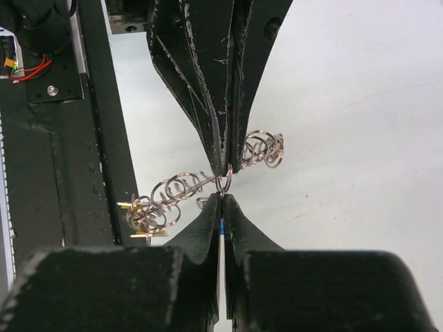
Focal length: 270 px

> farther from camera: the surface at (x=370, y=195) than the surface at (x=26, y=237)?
yes
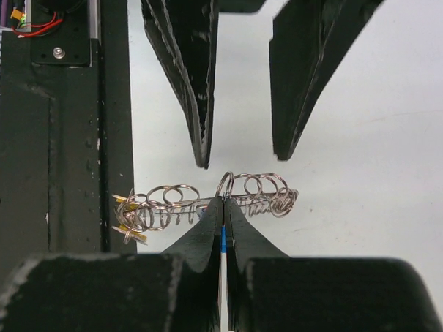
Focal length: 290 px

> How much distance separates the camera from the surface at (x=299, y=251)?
405 mm
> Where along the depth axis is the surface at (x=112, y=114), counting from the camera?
397 mm
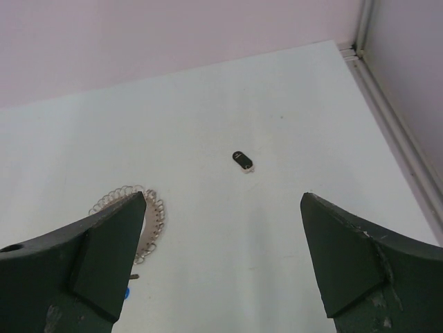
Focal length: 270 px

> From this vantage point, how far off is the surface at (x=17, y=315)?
63 mm
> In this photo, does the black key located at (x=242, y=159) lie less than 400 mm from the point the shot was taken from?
no
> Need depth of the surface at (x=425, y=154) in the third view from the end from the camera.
483 mm
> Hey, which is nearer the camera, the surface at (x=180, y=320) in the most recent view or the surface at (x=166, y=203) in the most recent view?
the surface at (x=180, y=320) in the most recent view
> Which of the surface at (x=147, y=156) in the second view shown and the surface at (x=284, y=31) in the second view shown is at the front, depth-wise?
the surface at (x=284, y=31) in the second view shown
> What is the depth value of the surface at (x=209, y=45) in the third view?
673 mm
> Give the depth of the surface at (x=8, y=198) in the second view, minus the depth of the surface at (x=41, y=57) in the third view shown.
-325 mm
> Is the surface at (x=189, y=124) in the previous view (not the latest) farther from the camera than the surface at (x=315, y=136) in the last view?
no
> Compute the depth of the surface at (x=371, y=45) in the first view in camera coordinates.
521 mm
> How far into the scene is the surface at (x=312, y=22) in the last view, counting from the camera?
639 mm
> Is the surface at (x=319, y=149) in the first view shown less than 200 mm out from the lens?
no
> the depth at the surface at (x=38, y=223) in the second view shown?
350 mm
